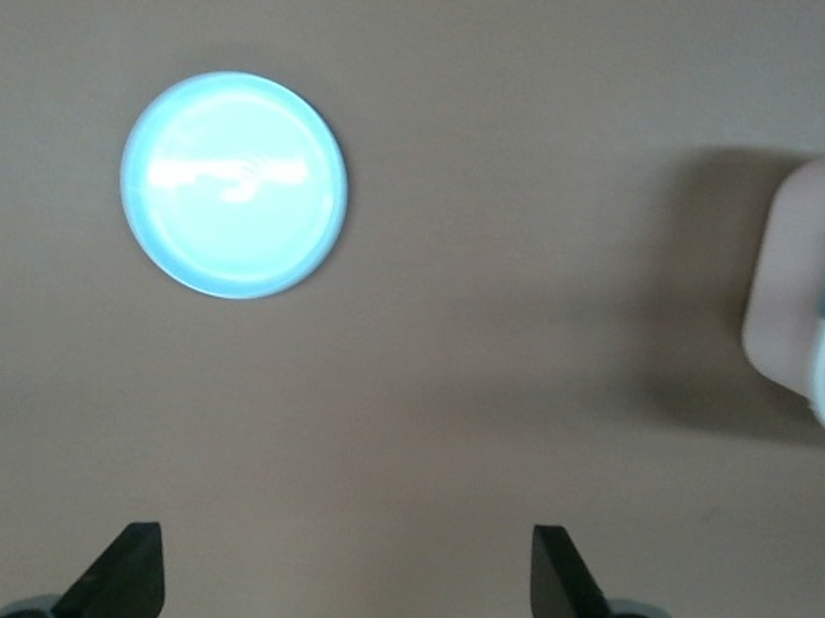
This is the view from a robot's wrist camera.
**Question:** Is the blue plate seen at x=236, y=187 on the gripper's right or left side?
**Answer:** left

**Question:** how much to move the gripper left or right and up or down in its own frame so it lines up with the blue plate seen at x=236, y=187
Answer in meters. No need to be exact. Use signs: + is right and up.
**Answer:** [-0.12, 0.15]

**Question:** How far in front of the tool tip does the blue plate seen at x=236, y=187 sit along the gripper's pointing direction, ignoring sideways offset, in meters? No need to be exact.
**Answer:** 0.39

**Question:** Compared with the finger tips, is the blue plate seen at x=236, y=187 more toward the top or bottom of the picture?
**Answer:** top

